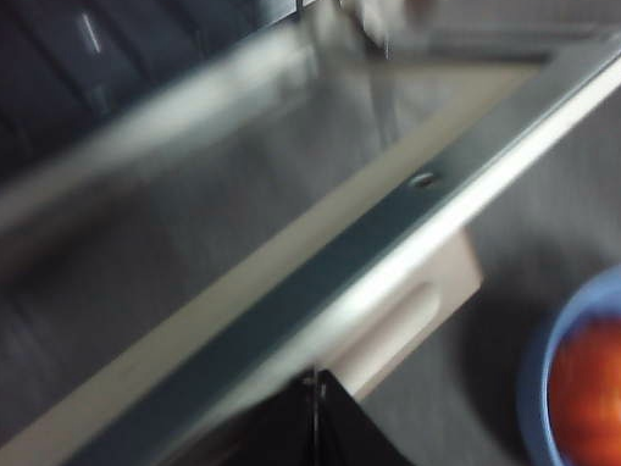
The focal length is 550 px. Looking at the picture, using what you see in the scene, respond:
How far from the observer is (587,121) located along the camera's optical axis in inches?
13.98

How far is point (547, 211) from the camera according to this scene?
33.0 centimetres

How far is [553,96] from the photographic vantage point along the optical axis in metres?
0.144

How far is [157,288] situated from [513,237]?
0.655ft

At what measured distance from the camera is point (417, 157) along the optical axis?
0.149 m

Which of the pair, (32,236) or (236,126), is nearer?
(32,236)

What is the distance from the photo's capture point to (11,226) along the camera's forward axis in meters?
0.261

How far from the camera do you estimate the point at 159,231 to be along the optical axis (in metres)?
0.276

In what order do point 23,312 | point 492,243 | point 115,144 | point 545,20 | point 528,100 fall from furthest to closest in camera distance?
point 545,20, point 492,243, point 115,144, point 23,312, point 528,100

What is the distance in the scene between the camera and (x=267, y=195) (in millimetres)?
294

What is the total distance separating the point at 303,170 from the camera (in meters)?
0.302

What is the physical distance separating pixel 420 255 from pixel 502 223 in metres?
0.216

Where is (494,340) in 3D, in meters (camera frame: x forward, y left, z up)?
(0.302, -0.101, -0.059)

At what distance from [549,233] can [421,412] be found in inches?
5.21

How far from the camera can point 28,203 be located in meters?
0.265

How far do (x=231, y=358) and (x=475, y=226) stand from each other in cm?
23.6

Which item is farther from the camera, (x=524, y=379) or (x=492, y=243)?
(x=492, y=243)

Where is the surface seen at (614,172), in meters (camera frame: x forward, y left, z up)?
(0.349, -0.190, 0.038)

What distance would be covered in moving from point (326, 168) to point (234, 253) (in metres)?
0.069

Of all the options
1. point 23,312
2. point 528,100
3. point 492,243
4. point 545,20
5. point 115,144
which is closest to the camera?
point 528,100

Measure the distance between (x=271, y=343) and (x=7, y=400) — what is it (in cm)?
18.7

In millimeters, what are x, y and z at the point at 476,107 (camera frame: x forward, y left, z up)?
(160, -47, 36)

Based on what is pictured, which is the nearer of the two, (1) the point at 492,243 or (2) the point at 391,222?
(2) the point at 391,222
